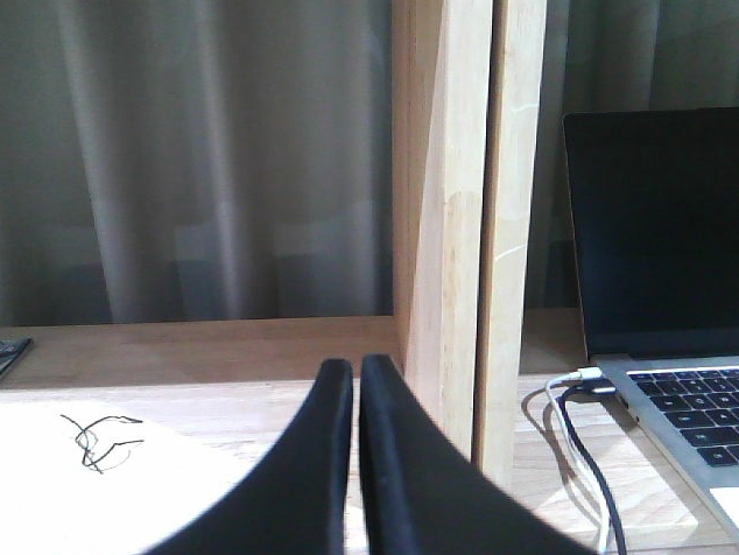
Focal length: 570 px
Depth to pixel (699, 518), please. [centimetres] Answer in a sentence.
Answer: From where the picture was taken, pixel (699, 518) is about 35 cm away.
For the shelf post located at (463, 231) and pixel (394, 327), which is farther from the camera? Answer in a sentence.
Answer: From the camera's viewpoint, the farther of the shelf post located at (463, 231) and pixel (394, 327) is pixel (394, 327).
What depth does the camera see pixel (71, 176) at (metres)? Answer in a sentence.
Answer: The camera is separated from pixel (71, 176) by 0.60 m.
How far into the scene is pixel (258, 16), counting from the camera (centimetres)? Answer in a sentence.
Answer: Pixel (258, 16) lies at roughly 55 cm from the camera.
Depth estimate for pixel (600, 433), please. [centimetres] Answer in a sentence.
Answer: Along the camera's viewing axis, pixel (600, 433) is 42 cm out.
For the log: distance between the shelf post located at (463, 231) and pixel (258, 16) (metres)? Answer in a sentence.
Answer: The 3D distance between the shelf post located at (463, 231) and pixel (258, 16) comes to 0.40 m.
